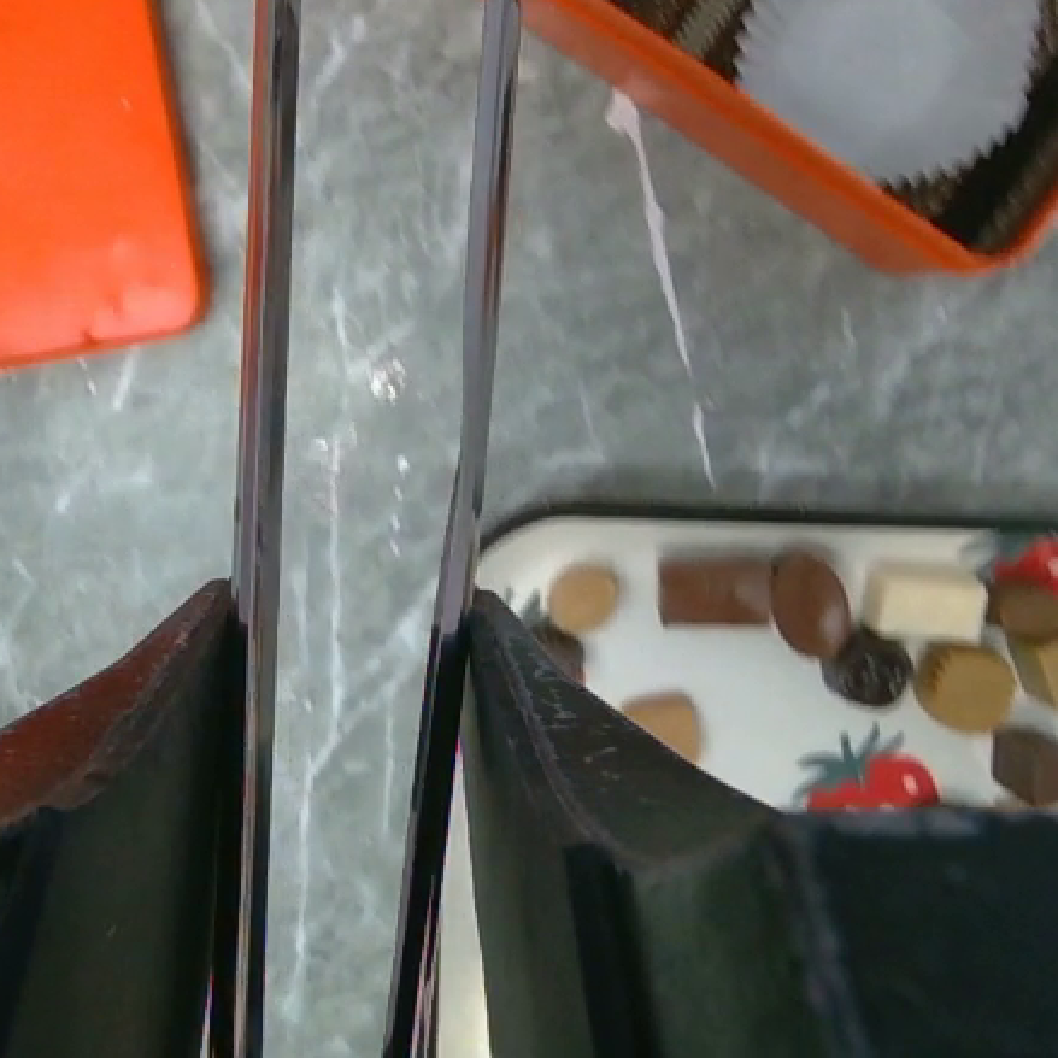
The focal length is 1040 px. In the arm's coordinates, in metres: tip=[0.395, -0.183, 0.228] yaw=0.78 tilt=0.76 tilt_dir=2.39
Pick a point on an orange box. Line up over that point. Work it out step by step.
Orange box: pixel (577, 20)
Going straight down, the gripper lands at: (408, 458)
Error right in the image ~ 0.047 m
Error up in the image ~ 0.129 m
Image right, in the arm's axes = (cos(yaw), sin(yaw)) = (cos(0.78), sin(0.78)) = (0.711, 0.703)
Image up, in the arm's axes = (-sin(yaw), cos(yaw)) = (-0.703, 0.711)
Move = error right * image right + error up * image up = 0.047 * (0.711, 0.703) + 0.129 * (-0.703, 0.711) = (-0.057, 0.125) m
Target = tip + move = (0.395, -0.183) + (-0.057, 0.125) = (0.338, -0.058) m
Distance to move = sqrt((-0.057)**2 + 0.125**2) = 0.137 m
Lined up already (within 0.02 m)? 0.137 >= 0.02, so no
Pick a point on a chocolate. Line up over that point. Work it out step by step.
Chocolate: pixel (810, 601)
Going straight down, the gripper lands at: (408, 458)
Error right in the image ~ 0.134 m
Error up in the image ~ -0.042 m
Image right, in the arm's axes = (cos(yaw), sin(yaw)) = (cos(0.78), sin(0.78)) = (0.711, 0.703)
Image up, in the arm's axes = (-sin(yaw), cos(yaw)) = (-0.703, 0.711)
Move = error right * image right + error up * image up = 0.134 * (0.711, 0.703) + (-0.042) * (-0.703, 0.711) = (0.125, 0.064) m
Target = tip + move = (0.395, -0.183) + (0.125, 0.064) = (0.520, -0.119) m
Distance to move = sqrt(0.125**2 + 0.064**2) = 0.140 m
Lined up already (within 0.02 m)? 0.140 >= 0.02, so no
